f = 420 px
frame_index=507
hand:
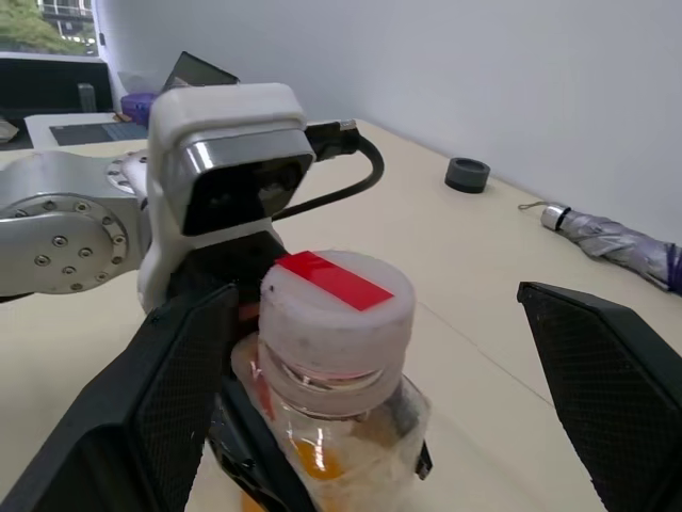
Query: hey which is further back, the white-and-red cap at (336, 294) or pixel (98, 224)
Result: pixel (98, 224)
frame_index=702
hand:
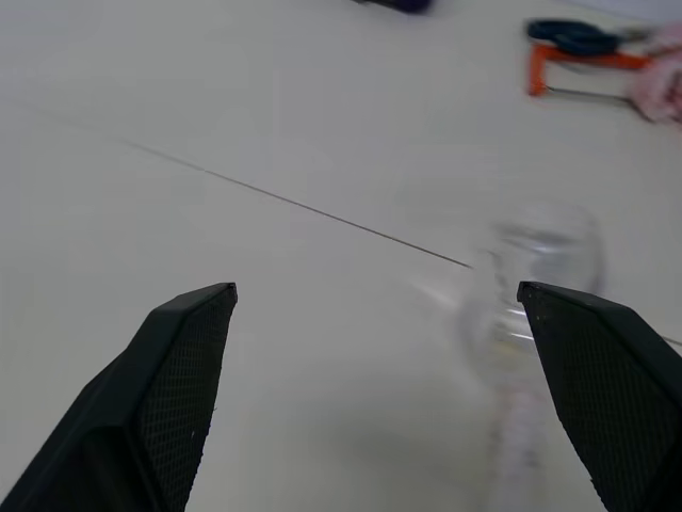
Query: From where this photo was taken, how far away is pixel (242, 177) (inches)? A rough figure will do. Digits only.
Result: 12
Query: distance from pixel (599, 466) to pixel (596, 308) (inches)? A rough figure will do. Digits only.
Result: 1
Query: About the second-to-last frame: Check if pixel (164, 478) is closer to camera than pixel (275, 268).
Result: yes
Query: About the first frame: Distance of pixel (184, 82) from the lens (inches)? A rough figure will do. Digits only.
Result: 43
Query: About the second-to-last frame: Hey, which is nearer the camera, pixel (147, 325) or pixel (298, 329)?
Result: pixel (147, 325)
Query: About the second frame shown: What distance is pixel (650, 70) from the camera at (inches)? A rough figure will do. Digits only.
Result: 15
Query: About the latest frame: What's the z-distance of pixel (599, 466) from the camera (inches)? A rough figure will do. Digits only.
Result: 3
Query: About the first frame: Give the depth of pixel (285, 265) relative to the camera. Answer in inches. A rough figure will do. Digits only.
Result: 5
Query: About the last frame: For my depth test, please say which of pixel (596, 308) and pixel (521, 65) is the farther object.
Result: pixel (521, 65)
